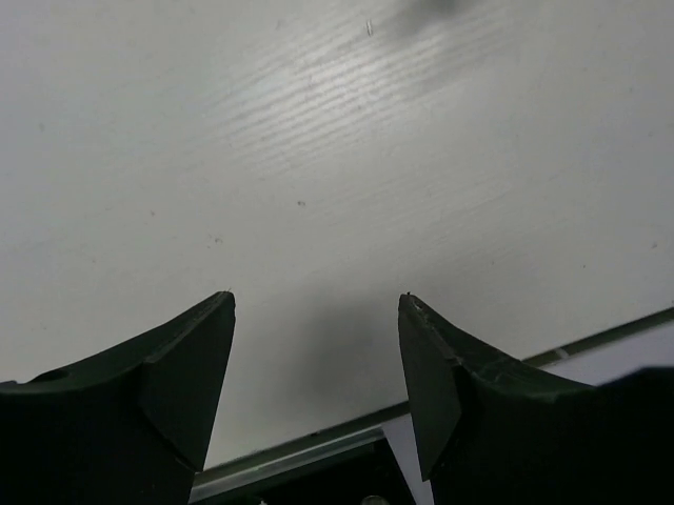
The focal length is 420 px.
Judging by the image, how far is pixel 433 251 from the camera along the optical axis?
0.232 metres

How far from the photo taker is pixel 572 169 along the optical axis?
21.8cm

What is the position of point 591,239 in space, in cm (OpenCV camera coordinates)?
(14.3, -0.9, 22.3)

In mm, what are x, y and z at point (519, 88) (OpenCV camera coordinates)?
(99, -87, 213)

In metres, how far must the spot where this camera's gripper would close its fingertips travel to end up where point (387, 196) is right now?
0.102

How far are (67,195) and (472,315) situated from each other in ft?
0.821

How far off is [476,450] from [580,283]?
0.199m

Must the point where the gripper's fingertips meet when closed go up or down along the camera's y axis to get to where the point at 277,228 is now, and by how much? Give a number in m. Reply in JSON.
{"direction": "up", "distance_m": 0.033}

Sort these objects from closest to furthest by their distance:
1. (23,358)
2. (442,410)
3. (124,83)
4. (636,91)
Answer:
(442,410) → (636,91) → (124,83) → (23,358)

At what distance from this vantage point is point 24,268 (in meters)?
0.259

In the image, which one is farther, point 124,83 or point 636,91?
point 124,83

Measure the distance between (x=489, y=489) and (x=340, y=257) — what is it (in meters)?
0.176

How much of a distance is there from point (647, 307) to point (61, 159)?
34.7 cm

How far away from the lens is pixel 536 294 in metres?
0.231

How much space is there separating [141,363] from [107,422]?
16mm

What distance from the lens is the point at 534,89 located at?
21.3 cm

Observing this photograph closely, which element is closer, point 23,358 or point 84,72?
point 84,72

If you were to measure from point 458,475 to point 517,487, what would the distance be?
0.020 metres

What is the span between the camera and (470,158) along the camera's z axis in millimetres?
222

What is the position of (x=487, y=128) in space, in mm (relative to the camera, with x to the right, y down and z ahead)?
(84, -68, 218)

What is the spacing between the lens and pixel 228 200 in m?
0.238

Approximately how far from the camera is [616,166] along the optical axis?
21.5cm

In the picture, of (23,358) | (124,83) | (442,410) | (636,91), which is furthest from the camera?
(23,358)

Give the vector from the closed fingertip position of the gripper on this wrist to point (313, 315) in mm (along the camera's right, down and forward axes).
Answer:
(-4, 18, 96)

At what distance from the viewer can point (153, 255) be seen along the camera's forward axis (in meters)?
0.249

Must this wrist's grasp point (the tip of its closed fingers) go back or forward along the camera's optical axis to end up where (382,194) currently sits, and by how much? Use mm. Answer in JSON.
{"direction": "forward", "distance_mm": 80}

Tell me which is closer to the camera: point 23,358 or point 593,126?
point 593,126
